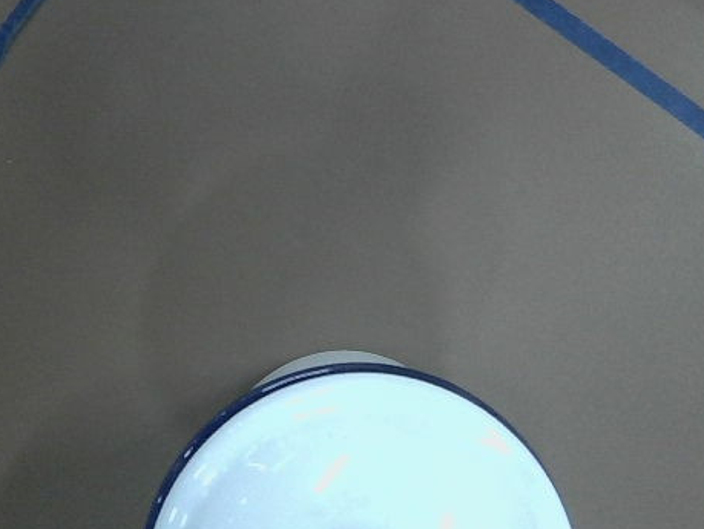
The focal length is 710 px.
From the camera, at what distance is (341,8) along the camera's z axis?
11.02 inches

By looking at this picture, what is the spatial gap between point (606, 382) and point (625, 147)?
9.3 cm

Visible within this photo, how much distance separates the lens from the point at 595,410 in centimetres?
28.2

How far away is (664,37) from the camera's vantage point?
0.29 meters

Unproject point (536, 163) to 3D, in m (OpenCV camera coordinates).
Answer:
(0.073, -0.040, 0.282)

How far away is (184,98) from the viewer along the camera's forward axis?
27.6 cm

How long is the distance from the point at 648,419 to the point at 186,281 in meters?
0.19

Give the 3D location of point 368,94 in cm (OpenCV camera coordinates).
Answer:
(0.7, -6.7, 28.0)

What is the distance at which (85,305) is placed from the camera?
273 millimetres

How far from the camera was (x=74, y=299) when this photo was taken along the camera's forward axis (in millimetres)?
272

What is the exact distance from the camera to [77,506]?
0.887 ft

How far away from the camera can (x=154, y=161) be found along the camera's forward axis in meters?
0.28

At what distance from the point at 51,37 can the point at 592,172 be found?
0.22 meters

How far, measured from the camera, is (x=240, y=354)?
0.28 metres

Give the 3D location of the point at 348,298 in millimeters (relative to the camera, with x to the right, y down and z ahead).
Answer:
(-1, 13, 278)

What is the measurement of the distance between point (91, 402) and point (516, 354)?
6.50 inches

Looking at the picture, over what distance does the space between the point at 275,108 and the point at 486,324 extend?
11.9 centimetres
